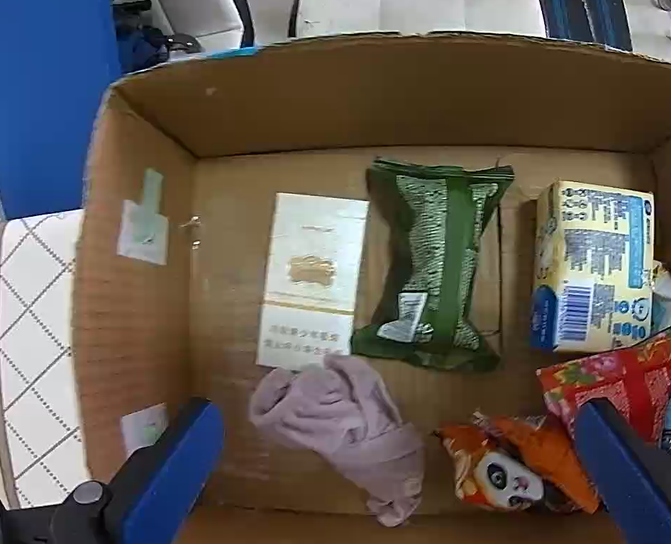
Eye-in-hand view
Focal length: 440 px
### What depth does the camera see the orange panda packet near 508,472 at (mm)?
179 mm

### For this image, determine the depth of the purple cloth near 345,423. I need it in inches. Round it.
8 in

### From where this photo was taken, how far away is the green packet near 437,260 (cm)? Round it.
21 cm

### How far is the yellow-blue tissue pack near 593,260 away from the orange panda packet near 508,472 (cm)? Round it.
11 cm

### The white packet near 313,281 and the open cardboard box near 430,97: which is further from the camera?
the white packet

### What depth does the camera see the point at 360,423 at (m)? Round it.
0.20 m

